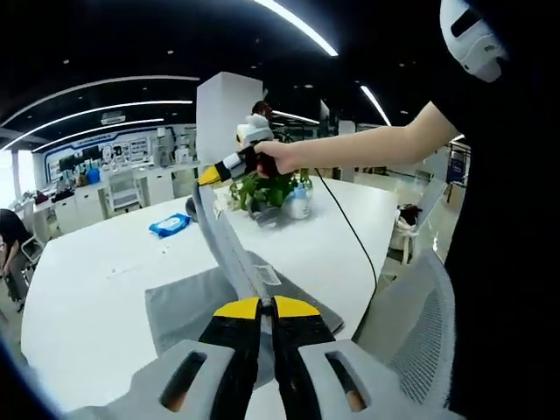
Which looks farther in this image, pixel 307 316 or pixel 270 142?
pixel 270 142

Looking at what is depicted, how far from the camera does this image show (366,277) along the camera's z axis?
0.459 meters

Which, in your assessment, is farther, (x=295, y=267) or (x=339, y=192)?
(x=339, y=192)

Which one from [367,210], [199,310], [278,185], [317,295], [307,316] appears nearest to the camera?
[307,316]

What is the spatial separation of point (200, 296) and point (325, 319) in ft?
0.951

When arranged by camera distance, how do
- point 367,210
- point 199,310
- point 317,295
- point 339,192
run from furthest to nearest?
1. point 339,192
2. point 367,210
3. point 317,295
4. point 199,310

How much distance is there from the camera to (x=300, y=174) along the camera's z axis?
0.875m

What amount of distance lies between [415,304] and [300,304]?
11.60 inches

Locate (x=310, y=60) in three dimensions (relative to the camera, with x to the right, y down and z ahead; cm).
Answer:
(67.1, -280.3, 250.9)

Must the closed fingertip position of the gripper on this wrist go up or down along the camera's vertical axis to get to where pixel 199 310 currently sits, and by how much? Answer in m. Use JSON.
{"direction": "down", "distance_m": 0.163}

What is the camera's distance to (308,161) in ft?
1.131

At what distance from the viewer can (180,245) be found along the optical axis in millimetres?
597

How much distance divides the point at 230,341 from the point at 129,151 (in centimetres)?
705.5

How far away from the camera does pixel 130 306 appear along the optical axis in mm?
305

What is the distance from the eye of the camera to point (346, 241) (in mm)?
662

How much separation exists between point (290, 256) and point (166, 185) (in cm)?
259.6

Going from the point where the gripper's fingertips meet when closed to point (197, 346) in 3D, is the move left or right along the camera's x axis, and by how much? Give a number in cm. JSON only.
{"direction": "left", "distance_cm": 2.6}

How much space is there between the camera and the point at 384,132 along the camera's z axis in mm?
276

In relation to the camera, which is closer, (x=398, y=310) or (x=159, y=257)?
(x=398, y=310)

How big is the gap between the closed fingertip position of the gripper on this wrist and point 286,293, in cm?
32.6

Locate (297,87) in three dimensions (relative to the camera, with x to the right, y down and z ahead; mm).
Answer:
(559, -3001, 3695)

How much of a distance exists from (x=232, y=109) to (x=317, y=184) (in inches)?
101.86

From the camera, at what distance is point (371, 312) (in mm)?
343

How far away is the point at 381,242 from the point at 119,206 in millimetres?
2860

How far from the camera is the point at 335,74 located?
2885 millimetres

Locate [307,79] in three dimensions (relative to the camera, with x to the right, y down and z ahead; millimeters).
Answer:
(740, -2930, 3241)

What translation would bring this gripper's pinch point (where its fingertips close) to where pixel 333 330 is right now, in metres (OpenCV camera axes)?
(0.123, 0.184, 0.179)
